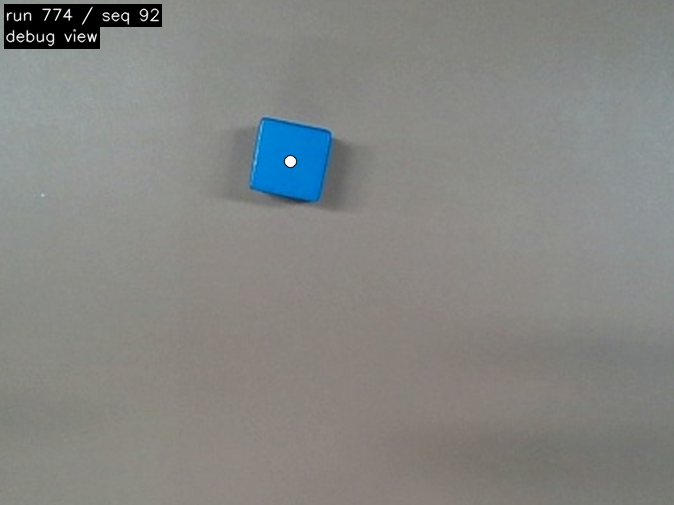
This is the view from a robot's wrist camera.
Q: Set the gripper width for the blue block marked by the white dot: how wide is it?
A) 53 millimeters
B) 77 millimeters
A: A)
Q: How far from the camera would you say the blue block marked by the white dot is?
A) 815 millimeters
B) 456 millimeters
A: B)
